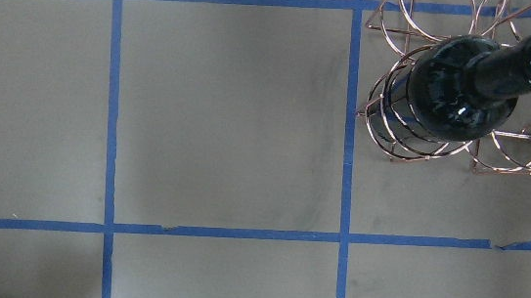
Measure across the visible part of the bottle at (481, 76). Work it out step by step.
Real span ≈ 6.1 cm
Opposite edges: (461, 36), (504, 122)
Span in pixels = √((504 - 461)² + (122 - 36)²) = 96 px
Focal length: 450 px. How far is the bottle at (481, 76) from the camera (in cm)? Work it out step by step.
Distance = focal length · real span / span in pixels = 450 · 6.1 / 96 = 28.6 cm
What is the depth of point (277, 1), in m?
0.46
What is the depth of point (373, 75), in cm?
46.1
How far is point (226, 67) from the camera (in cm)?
45.9
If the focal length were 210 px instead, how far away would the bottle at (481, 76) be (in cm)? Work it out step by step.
Distance = focal length · real span / span in pixels = 210 · 6.1 / 96 = 13.3 cm
